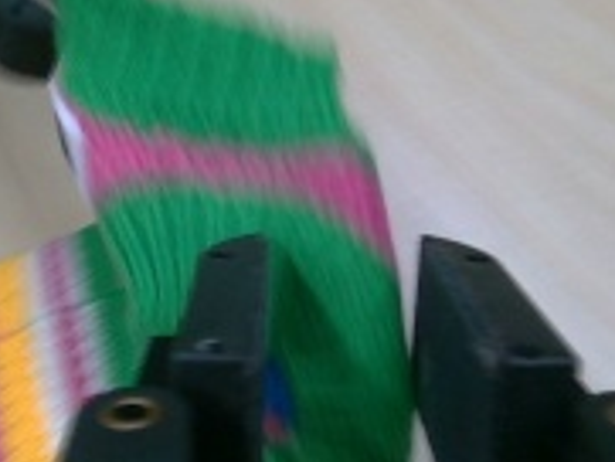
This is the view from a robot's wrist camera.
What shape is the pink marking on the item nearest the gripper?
It is a slightly curved band running across the item.
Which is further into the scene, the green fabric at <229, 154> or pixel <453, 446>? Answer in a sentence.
The green fabric at <229, 154> is further.
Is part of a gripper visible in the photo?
Yes, two dark fingers
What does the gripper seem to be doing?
Picking up or moving a fabric item
